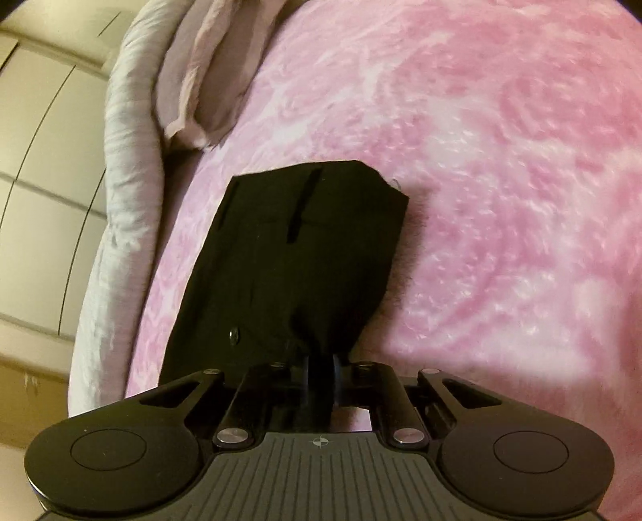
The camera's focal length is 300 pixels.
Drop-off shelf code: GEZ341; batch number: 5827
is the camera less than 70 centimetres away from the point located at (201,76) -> yes
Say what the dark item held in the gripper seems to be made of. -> Woven fabric
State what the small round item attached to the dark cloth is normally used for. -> Fastening clothing
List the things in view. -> A black gripper is holding a dark garment over a pink mottled surface, with pale bedding or cushions and a tiled area to the left.
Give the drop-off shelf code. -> The drop-off shelf code is GEZ341.
